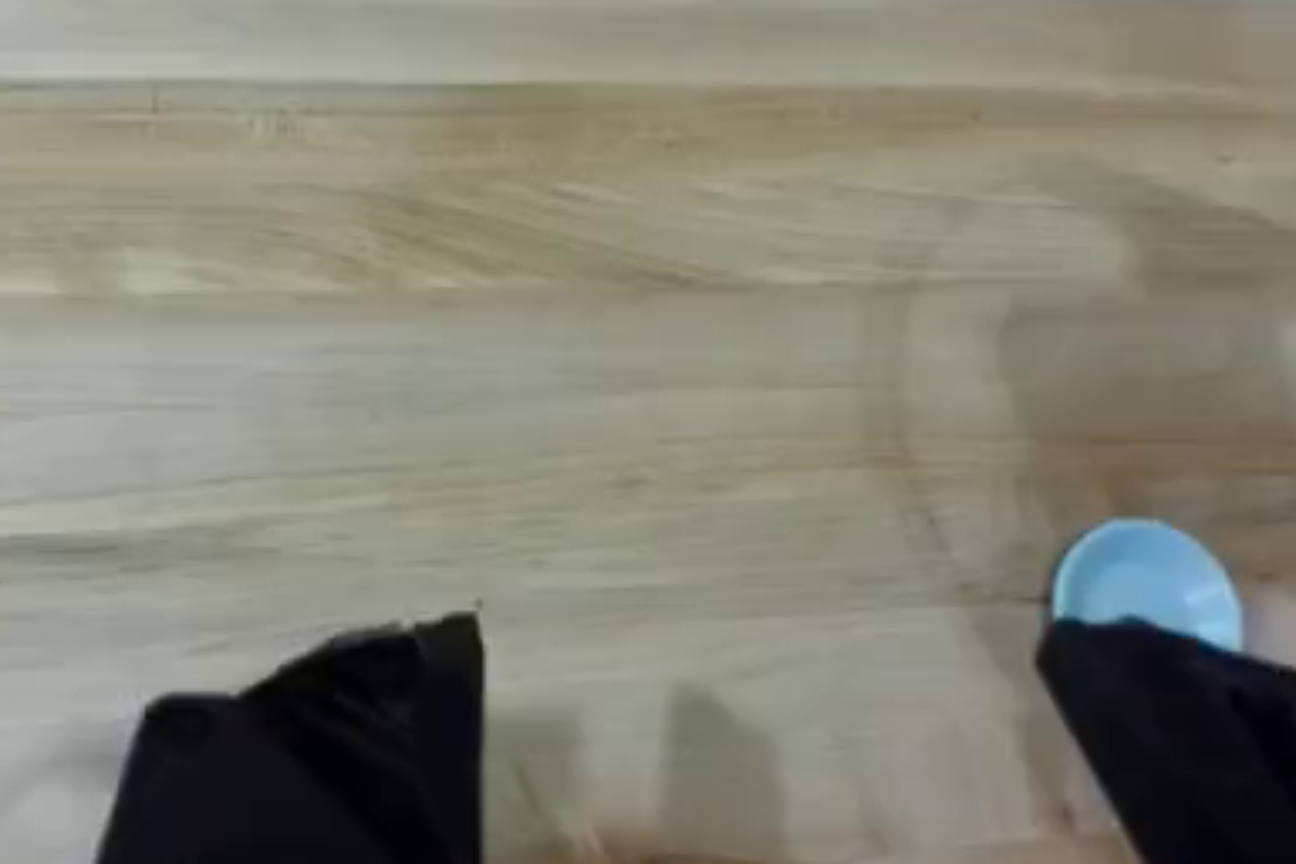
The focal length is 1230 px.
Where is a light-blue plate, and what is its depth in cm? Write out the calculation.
Position in the image: (1139, 572)
Edges: (1064, 560), (1236, 593)
Size in the image = √((1236 - 1064)² + (593 - 560)²) = 175 px
Physical size ≈ 7.2 cm
Distance = focal length · physical size / size in the image = 1230 · 7.2 / 175 = 50.6 cm
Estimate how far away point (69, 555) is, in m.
0.438
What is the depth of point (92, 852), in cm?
41.6
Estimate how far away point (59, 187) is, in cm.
47.0
